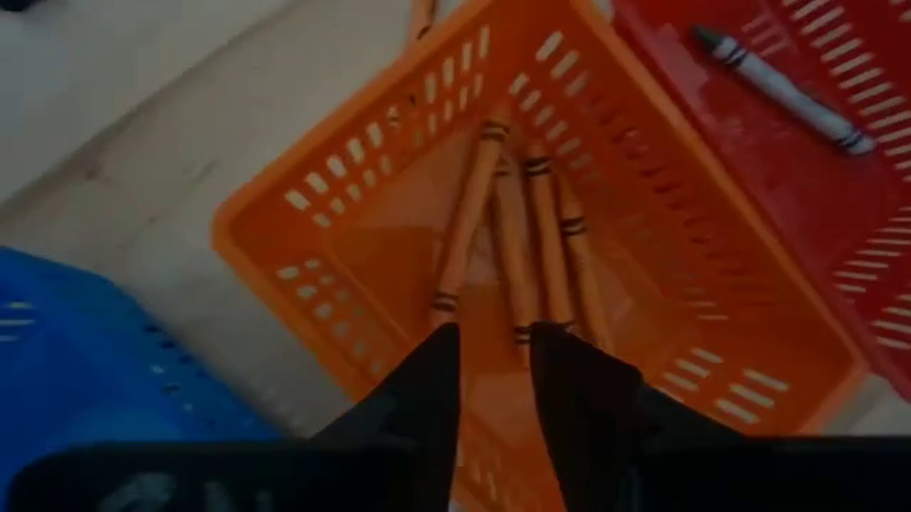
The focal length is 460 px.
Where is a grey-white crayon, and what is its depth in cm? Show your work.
Location: (722, 44)
Opposite edges: (694, 27), (869, 151)
Size in pixels = sqrt((869 - 694)^2 + (151 - 27)^2) = 214 px
Physical size ≈ 9.0 cm
Depth = focal length * physical size / size in pixels = 460 * 9.0 / 214 = 19.3 cm
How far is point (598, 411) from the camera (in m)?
0.068
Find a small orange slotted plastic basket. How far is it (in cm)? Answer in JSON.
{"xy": [738, 342], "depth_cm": 16.5}
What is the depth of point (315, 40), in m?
0.169
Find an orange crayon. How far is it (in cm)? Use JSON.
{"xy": [494, 128], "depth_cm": 16.4}
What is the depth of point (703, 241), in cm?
14.6
